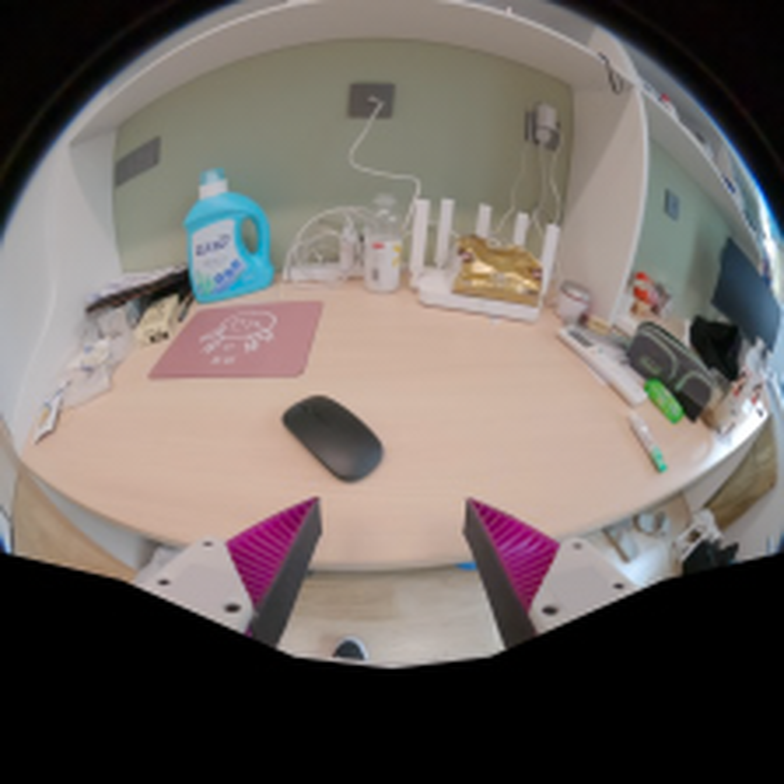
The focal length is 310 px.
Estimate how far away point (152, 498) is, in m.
0.217
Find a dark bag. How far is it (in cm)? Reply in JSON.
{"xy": [645, 344], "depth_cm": 38.2}
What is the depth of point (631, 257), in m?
0.389
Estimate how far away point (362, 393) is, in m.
0.349
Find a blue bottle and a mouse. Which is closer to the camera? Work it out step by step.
Blue bottle: pixel (222, 264), depth ≈ 48.5 cm
Mouse: pixel (337, 435), depth ≈ 27.8 cm
Depths: 27.8 < 48.5
Closer: mouse
